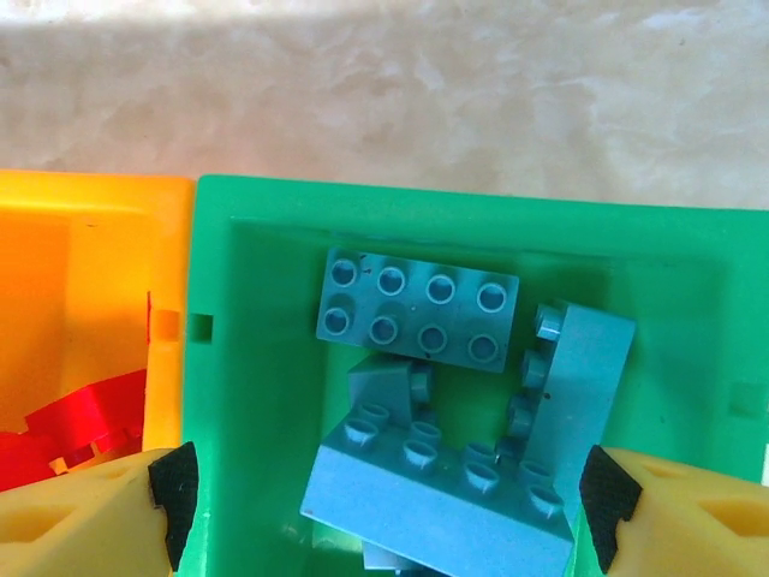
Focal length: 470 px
Prompt: Along the tool's up/down axis, how far is the long blue lego at (452, 511) from the gripper's pointing line? Round it.
Response: 0.02 m down

Prompt: fingertips to the blue brick at (417, 309), forward component along the approach axis only? Round it.
Response: ~0.07 m

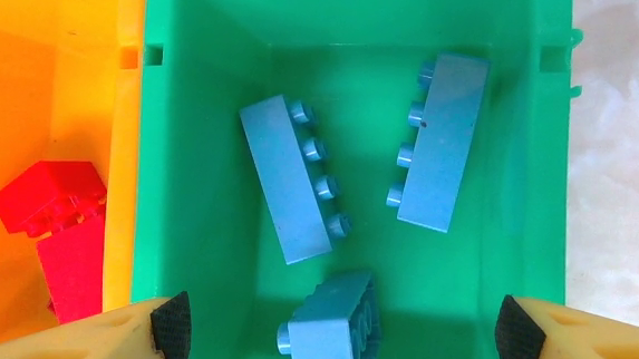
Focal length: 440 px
Prompt: Along the tool's up/down axis, how far is the green container at (328, 21) from the gripper's pointing line? Round it.
Response: 0.05 m up

Prompt: fingertips to the blue brick at (288, 155), forward component along the approach axis only? Round it.
Response: ~0.08 m

